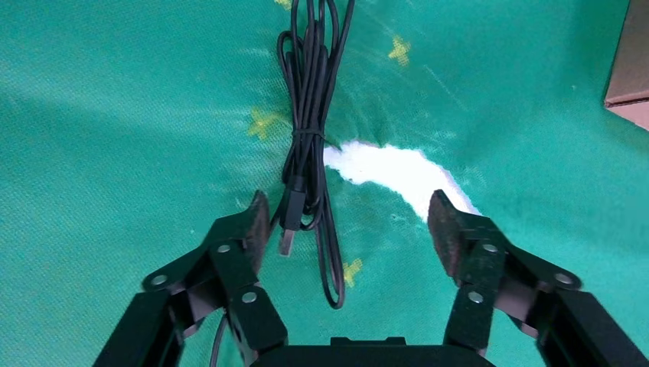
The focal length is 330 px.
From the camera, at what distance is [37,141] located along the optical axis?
5.99 inches

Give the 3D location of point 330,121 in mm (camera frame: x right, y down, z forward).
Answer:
(2, -36, 187)

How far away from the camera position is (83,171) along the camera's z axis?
15.7 centimetres

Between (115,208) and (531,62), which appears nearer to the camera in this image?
(115,208)

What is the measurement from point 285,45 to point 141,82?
0.07 meters

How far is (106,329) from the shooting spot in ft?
0.53

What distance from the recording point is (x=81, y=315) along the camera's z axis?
16.0cm

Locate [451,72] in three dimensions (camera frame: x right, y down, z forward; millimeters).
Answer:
(77, -71, 205)

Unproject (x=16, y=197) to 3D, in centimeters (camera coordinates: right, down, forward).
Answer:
(-14.2, 0.5, 15.1)

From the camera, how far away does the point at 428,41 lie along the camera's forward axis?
0.20 m

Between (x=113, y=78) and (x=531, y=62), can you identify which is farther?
(x=531, y=62)

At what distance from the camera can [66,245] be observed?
6.18 inches

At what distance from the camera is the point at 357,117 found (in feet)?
0.63

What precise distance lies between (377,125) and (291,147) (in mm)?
53

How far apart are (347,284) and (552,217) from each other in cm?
15.3

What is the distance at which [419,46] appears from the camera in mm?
199

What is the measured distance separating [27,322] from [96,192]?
0.07m

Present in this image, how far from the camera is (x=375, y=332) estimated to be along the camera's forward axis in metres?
0.20

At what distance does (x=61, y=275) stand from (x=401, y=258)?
0.579 feet

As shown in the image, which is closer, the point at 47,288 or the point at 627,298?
the point at 47,288

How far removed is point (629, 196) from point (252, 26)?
29.2cm
